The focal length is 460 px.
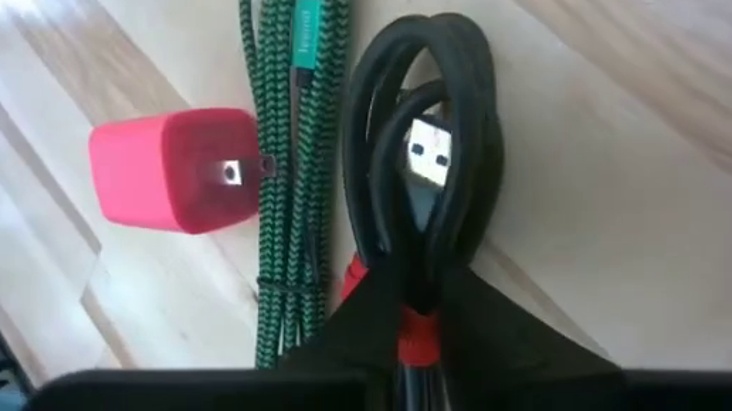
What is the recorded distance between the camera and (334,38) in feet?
0.346

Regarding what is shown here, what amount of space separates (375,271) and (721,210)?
61 millimetres

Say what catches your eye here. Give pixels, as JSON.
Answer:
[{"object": "small pink block", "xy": [173, 170]}, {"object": "green braided cable", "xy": [290, 124]}, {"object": "coiled black cable", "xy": [436, 152]}]

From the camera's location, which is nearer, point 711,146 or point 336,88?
point 711,146

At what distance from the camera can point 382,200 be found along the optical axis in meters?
0.097

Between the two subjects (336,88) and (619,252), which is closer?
(619,252)

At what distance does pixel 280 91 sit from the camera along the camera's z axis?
11.8cm

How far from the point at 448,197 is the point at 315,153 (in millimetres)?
42

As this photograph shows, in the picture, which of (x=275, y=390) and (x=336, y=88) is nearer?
(x=275, y=390)

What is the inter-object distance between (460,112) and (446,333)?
0.042 metres

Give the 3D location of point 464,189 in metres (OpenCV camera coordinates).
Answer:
(0.019, -0.003, 0.087)

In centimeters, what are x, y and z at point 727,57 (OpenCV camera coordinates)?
(5.3, -2.2, 6.6)

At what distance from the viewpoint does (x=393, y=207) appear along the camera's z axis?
97mm

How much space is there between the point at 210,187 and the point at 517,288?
81 mm

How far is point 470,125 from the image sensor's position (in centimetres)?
8.3

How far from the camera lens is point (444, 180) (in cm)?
9.2

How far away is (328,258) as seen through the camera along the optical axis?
130 mm

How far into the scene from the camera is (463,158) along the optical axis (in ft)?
0.278
